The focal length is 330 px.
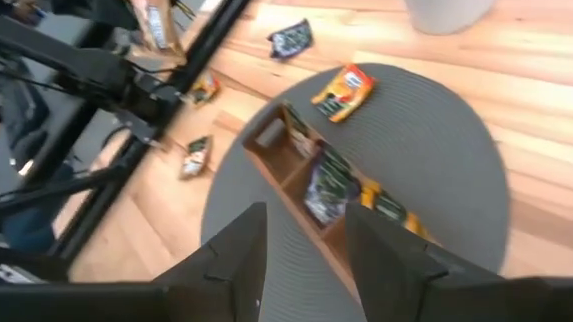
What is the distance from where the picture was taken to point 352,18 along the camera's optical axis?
1.588 feet

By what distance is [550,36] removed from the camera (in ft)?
1.051

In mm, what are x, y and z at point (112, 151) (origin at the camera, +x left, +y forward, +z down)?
(395, 722, -22)

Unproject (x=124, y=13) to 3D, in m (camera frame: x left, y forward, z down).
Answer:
(0.141, 0.275, -0.128)

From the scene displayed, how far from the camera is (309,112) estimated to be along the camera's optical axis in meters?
0.447

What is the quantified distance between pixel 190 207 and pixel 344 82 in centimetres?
29.5

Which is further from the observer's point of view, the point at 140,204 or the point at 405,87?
the point at 140,204

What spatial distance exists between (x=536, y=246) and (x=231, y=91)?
1.551 ft

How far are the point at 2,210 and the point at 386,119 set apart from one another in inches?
24.06

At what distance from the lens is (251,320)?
2.97 inches

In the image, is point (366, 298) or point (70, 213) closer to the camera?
point (366, 298)

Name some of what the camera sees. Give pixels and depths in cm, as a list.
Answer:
- orange-yellow sachet (344, 92): 42.1 cm

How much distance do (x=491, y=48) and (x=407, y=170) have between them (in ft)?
0.523

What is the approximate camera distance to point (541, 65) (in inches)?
12.31

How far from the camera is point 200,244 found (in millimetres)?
455

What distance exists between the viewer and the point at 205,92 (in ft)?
2.012

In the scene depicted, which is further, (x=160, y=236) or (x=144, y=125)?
(x=144, y=125)

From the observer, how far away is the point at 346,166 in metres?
0.306
